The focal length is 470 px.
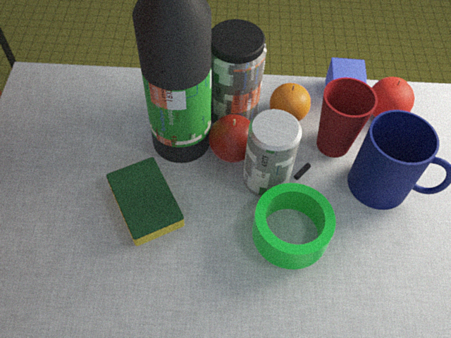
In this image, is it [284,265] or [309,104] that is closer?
[284,265]

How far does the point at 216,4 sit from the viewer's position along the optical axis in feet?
7.70

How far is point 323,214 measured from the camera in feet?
1.97

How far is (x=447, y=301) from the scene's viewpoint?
586 millimetres

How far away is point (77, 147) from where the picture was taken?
699 mm

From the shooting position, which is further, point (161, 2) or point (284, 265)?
point (284, 265)

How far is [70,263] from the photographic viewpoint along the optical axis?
0.60 m

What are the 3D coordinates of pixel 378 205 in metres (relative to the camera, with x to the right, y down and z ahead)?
(0.212, 0.050, 0.646)

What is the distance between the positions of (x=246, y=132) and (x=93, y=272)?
274mm

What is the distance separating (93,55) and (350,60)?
1621 millimetres

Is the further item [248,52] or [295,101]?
[295,101]

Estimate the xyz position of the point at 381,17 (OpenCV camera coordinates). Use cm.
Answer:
(78.0, -75.9, 233.0)

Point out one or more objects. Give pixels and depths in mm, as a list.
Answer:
- can (270, 150): 561 mm

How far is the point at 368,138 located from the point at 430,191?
12.6cm

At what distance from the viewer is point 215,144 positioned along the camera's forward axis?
65.4 centimetres

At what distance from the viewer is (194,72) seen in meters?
0.55

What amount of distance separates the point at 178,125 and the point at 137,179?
0.313ft

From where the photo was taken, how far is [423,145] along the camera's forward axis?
62.0 centimetres
